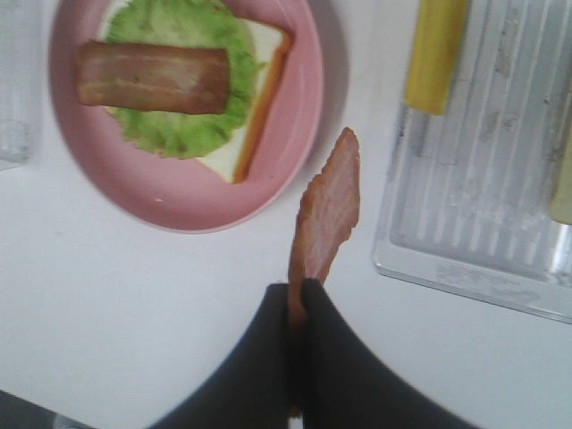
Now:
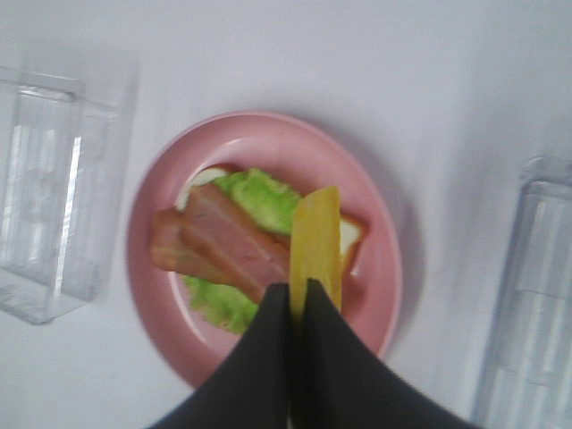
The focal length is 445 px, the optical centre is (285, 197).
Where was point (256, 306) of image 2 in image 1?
[187, 129]
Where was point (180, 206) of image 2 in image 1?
[102, 36]
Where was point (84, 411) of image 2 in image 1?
[34, 271]
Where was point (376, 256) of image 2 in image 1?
[301, 65]
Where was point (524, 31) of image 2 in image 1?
out of view
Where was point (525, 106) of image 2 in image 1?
out of view
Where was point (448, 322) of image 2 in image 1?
[371, 123]
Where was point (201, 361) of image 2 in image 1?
[142, 196]
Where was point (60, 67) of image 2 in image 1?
out of view
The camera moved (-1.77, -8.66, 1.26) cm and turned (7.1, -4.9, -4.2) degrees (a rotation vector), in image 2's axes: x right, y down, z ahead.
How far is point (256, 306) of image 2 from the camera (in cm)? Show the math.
Same point in image 1: (187, 129)
Lens distortion: small
Corrected for the turn = (187, 129) rotated by (-7.1, 4.9, 4.2) degrees = (230, 180)
Disparity in y = 180 - 306 = -126 px
Pixels from centre = 180 - 197 = -17 px
Depth = (focal length × move down - pixels from centre × move ahead) / disparity = (445 × (-8.66) - (-17) × 1.26) / (-126) = (-3853.7 - (-21.42)) / (-126) = -3832.28 / (-126) = 30.4 cm
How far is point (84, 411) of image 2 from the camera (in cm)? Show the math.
Same point in image 1: (34, 271)
Lens distortion: small
Corrected for the turn = (34, 271) rotated by (-7.1, 4.9, 4.2) degrees = (70, 307)
Disparity in y = 307 - 411 = -104 px
Pixels from centre = 307 - 197 = 110 px
Depth = (focal length × move down - pixels from centre × move ahead) / disparity = (445 × (-8.66) - 110 × 1.26) / (-104) = (-3853.7 - 138.6) / (-104) = -3992.3 / (-104) = 38.4 cm
